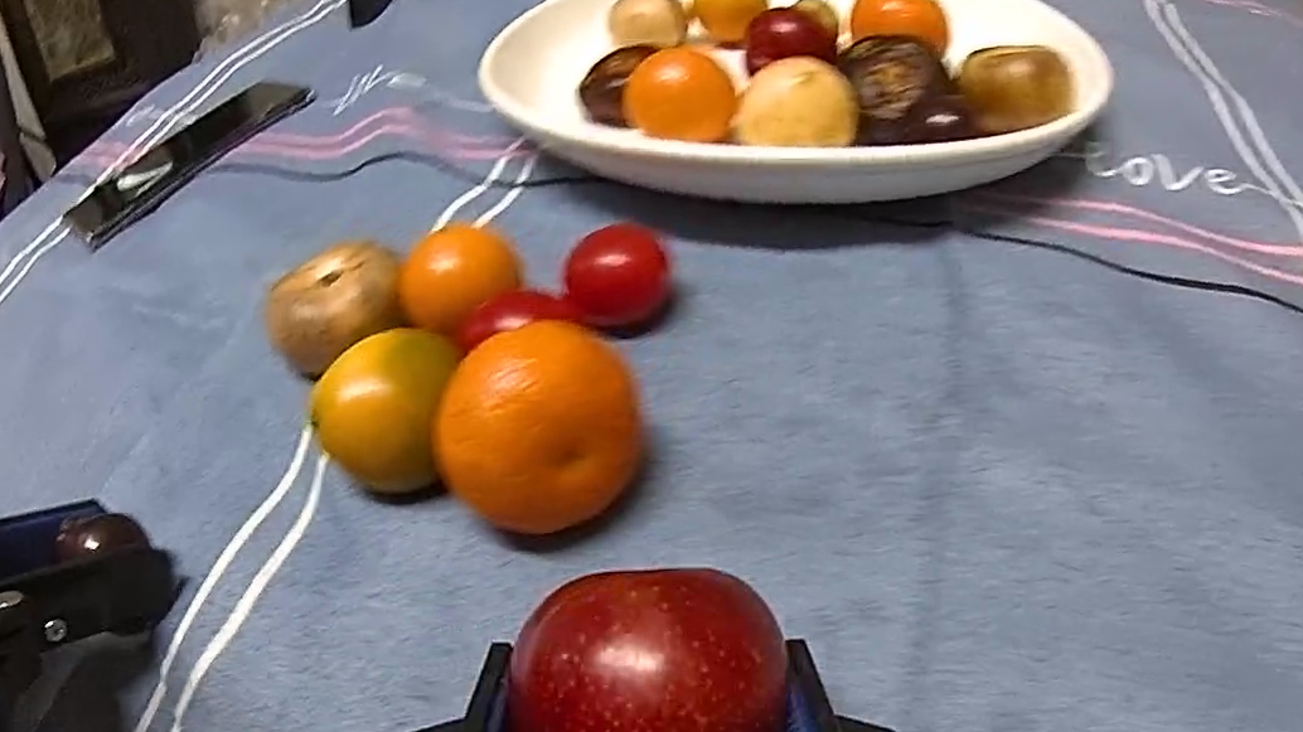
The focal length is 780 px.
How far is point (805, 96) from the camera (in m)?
0.221
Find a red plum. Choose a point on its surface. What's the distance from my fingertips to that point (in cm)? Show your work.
Where the fingertips would meet: pixel (659, 682), depth ≈ 12.9 cm
Red plum: pixel (649, 711), depth ≈ 9.2 cm
Forward = object depth - fingertip depth = 9.2 - 12.9 = -3.7 cm
Right of the fingertips ≈ -0.2 cm
Down from the fingertips ≈ -0.7 cm
Distance = √(forward² + right² + down²) = √((-3.7)² + (-0.2)² + (-0.7)²) = 3.8 cm
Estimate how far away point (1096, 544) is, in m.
0.149
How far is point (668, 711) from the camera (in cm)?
9.2
